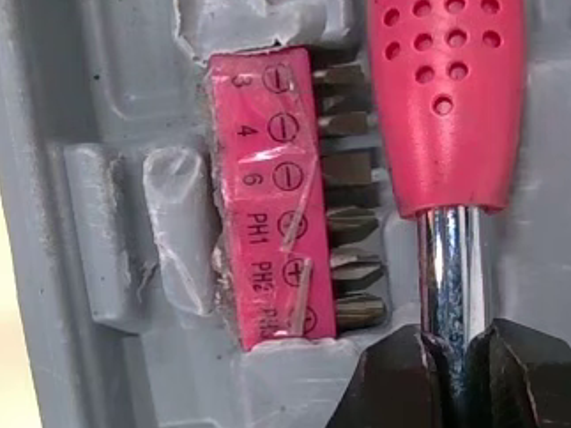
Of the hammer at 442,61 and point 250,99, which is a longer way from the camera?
point 250,99
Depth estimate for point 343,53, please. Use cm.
11.8
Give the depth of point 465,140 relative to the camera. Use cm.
9.6
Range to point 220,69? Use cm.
11.8
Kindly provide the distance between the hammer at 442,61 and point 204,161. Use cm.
4.6
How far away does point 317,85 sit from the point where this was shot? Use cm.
11.8
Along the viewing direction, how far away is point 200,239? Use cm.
12.3
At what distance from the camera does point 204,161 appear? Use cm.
12.3
